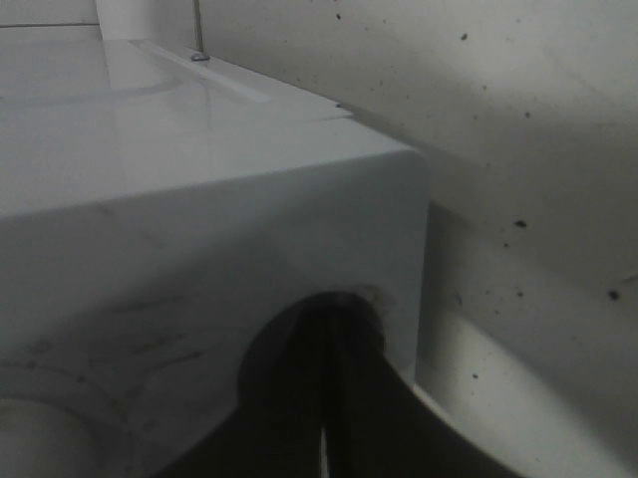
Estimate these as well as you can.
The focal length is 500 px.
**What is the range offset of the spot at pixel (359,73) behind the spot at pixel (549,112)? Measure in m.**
~0.06 meters

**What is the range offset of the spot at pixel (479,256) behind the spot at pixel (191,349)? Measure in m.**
~0.03 meters

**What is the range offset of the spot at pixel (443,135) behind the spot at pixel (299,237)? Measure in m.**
~0.03 meters

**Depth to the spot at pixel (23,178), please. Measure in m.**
~0.08 meters

